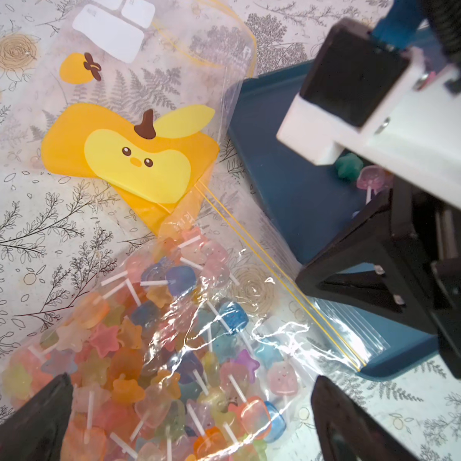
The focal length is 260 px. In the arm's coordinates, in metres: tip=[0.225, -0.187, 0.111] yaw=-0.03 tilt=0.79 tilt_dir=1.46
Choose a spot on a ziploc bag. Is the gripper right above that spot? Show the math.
Ziploc bag: pixel (89, 135)
Where the gripper would land: (185, 360)
Gap right in the picture ≈ -0.073 m
Gap up in the picture ≈ 0.146 m
Picture right, in the arm's axes = (cos(yaw), sin(yaw)) = (cos(-0.03), sin(-0.03)) = (1.000, -0.030)
Picture up, in the arm's axes = (-sin(yaw), cos(yaw)) = (0.030, 1.000)
Move = gap right × picture right + gap up × picture up = -0.073 × (1.000, -0.030) + 0.146 × (0.030, 1.000) = (-0.069, 0.148) m
New position = tip + move = (0.225, -0.187) + (-0.069, 0.148) = (0.156, -0.039) m
Length of the move = √((-0.069)² + 0.148²) = 0.163 m
Lined up (within 0.02 m)? 0.163 ≥ 0.02, so no
